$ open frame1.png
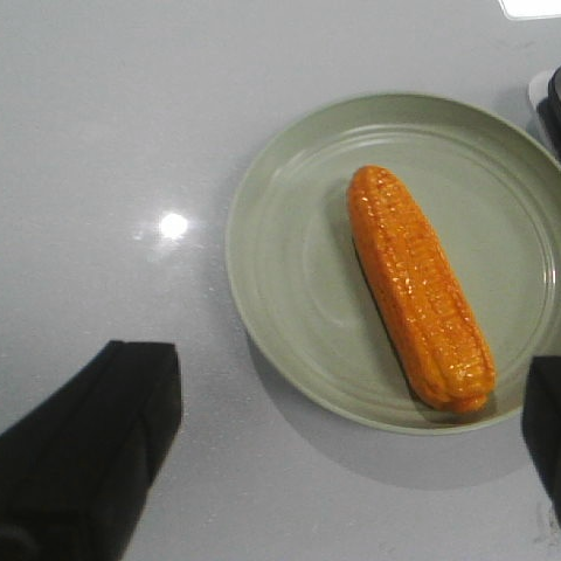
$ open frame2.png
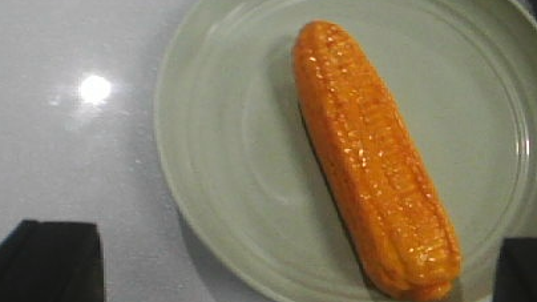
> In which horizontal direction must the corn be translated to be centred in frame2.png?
left
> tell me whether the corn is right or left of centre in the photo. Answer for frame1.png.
right
